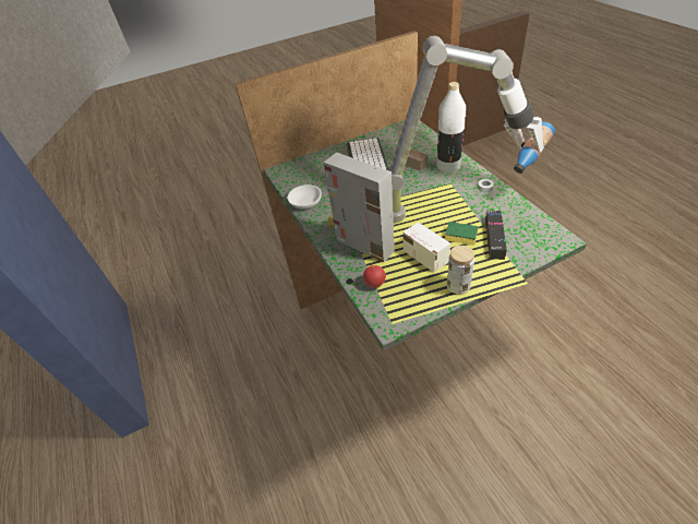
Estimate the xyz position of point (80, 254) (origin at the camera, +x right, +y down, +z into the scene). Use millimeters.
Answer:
(-1236, -34, 2105)

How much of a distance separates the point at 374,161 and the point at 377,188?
0.586m

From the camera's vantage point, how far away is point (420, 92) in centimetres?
117.5

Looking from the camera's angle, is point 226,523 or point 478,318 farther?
point 478,318

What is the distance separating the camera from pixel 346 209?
1.305 metres

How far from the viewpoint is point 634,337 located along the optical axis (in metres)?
2.074

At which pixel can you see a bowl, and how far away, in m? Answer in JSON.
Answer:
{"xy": [304, 197], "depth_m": 1.618}

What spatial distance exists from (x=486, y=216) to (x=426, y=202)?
222 mm

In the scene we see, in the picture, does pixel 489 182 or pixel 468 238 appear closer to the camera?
pixel 468 238

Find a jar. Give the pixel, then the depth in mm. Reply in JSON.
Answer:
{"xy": [460, 269], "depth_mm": 1163}

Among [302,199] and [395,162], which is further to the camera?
[302,199]

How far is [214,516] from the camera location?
173.7cm

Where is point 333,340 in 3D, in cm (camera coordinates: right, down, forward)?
(-7.6, 38.8, 224.7)

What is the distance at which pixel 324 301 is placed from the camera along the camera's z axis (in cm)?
242.5

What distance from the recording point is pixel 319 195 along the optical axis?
1591mm

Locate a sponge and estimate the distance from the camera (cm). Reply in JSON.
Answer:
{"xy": [461, 233], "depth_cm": 136.6}

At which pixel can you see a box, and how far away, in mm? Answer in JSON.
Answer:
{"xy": [361, 205], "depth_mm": 1249}

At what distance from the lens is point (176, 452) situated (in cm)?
193.2

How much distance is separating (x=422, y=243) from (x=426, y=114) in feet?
5.751

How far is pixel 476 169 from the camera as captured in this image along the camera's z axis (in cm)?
163.6

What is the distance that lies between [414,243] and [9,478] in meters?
1.989
